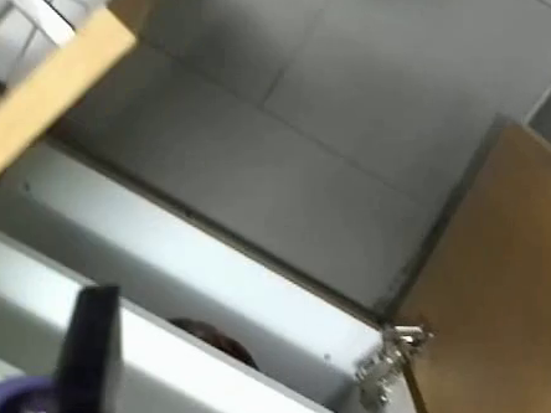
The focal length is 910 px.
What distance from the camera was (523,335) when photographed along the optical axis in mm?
876

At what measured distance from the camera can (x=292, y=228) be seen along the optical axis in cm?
125.9

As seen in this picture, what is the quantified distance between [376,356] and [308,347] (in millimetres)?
95

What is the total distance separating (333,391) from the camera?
118.9 cm

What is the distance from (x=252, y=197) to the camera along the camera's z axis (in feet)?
4.06

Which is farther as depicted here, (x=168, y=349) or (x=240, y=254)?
(x=240, y=254)

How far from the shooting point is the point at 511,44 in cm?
119.4

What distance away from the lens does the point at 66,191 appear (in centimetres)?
108.0

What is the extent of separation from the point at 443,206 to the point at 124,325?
0.57 meters

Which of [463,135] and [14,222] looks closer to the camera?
[14,222]

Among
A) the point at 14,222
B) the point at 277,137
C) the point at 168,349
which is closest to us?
the point at 168,349

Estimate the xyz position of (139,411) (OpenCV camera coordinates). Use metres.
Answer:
(-0.133, 0.200, 0.875)

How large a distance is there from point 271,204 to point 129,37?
89.7 centimetres

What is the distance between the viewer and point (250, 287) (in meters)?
1.14

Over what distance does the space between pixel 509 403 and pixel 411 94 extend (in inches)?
19.19

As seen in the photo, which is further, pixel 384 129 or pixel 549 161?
pixel 384 129

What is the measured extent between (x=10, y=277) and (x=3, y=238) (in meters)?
0.04

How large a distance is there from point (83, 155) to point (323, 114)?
317 millimetres

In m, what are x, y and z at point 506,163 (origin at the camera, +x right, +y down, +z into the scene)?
(0.260, -0.049, 1.063)

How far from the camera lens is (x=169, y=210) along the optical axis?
1.11 metres

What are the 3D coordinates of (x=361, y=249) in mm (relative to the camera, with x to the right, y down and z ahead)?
(117, 60, 1277)

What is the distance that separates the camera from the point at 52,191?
1.08 m

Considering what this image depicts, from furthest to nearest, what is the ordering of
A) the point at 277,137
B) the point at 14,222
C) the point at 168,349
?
the point at 277,137
the point at 14,222
the point at 168,349
